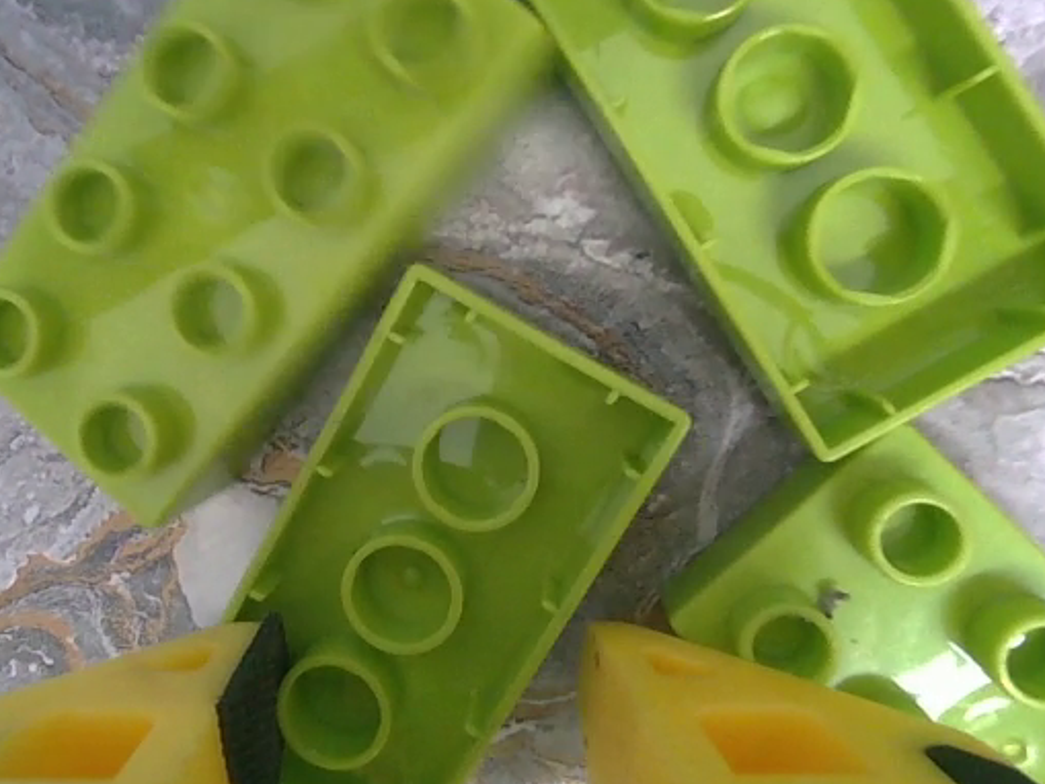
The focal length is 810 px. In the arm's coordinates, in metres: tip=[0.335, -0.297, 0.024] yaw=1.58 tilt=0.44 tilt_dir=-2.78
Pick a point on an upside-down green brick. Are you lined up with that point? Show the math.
Upside-down green brick: pixel (458, 549)
Where the gripper would land: (427, 667)
Error right in the picture: about 0.004 m
Error up in the picture: about 0.016 m
Picture right, in the arm's axes = (cos(yaw), sin(yaw)) = (cos(1.58), sin(1.58)) = (-0.009, 1.000)
Picture up, in the arm's axes = (-sin(yaw), cos(yaw)) = (-1.000, -0.009)
Move = error right * picture right + error up * picture up = 0.004 * (-0.009, 1.000) + 0.016 * (-1.000, -0.009) = (-0.016, 0.004) m
Target = tip + move = (0.335, -0.297) + (-0.016, 0.004) = (0.319, -0.293) m
Length of the move = sqrt((-0.016)^2 + 0.004^2) = 0.016 m
Lined up (within 0.02 m)? 0.016 < 0.02, so yes
